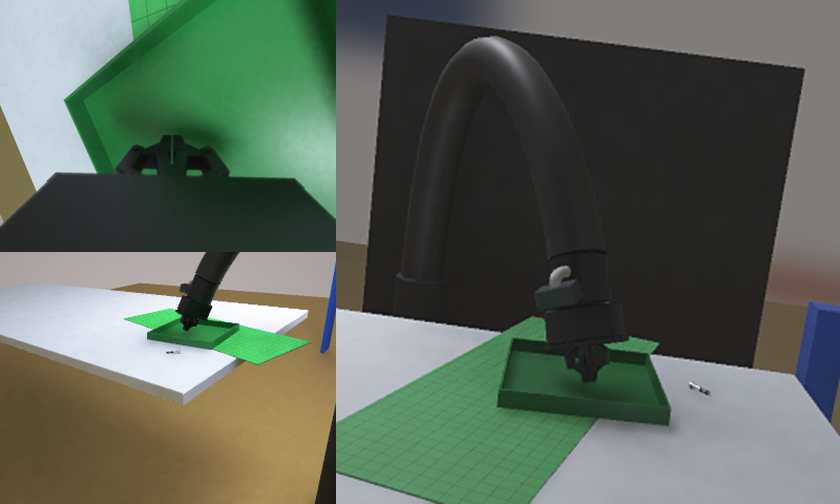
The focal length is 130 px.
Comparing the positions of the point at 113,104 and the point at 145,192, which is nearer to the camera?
the point at 145,192

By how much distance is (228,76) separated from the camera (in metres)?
0.091

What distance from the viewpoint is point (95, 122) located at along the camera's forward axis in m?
0.148

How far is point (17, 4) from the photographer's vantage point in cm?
16.7

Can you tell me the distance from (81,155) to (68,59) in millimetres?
116

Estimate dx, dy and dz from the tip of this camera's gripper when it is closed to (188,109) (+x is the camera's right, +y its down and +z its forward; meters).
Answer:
(0.013, -0.025, 0.001)

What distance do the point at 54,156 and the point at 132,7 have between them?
22.3 centimetres

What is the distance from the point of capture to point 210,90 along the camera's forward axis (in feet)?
0.319

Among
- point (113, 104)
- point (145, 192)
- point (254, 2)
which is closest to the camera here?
point (145, 192)

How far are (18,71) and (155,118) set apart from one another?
230 mm

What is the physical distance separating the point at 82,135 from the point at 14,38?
7.21 inches

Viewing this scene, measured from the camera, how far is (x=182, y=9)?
80 millimetres

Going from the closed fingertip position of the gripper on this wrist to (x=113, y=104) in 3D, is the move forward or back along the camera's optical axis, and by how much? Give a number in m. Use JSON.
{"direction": "forward", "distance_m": 0.029}

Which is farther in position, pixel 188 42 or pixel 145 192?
pixel 188 42

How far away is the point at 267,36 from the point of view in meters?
0.079

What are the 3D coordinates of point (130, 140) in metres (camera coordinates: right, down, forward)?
(-0.037, 0.014, 0.134)

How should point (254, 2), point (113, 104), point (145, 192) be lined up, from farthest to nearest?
point (113, 104) > point (254, 2) > point (145, 192)

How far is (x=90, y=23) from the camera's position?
5.17 inches

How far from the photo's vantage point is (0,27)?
19.0 cm

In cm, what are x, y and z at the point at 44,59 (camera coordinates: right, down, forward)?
(-15.3, -8.3, 16.7)

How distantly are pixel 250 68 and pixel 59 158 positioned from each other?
25.6cm

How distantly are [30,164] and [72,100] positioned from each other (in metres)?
0.200

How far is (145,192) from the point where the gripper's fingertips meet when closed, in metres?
0.063

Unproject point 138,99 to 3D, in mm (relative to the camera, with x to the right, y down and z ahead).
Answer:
(-27, -24, 121)

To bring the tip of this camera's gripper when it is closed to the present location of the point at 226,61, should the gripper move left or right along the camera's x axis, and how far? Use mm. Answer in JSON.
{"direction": "right", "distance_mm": 36}

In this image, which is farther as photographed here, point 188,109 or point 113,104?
point 113,104

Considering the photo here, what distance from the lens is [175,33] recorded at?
3.88 inches
